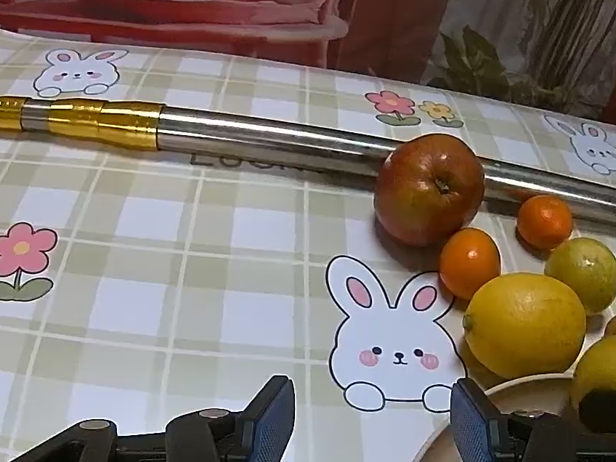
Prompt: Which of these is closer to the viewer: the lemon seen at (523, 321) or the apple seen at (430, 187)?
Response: The lemon

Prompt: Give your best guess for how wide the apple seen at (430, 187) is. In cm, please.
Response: Around 6.7 cm

